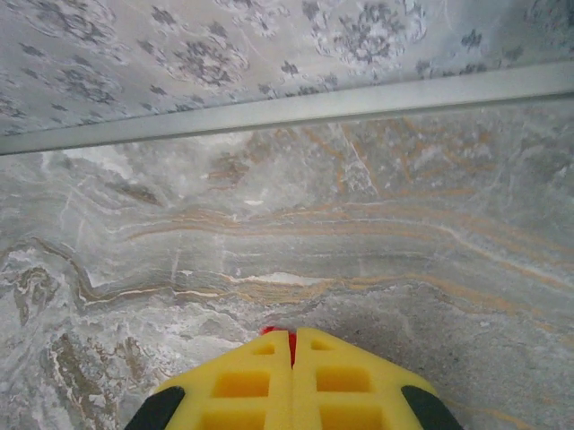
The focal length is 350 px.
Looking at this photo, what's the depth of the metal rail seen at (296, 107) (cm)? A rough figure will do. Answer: Approximately 26 cm
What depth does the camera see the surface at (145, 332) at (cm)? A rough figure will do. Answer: Approximately 25 cm
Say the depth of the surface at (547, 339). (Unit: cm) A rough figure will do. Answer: Approximately 17 cm
